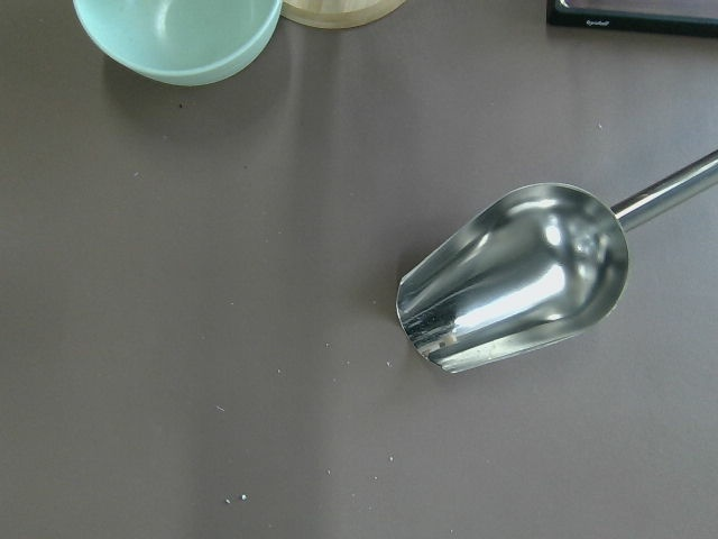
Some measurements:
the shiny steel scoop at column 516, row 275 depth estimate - 33 cm
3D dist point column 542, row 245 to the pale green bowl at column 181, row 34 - 29 cm
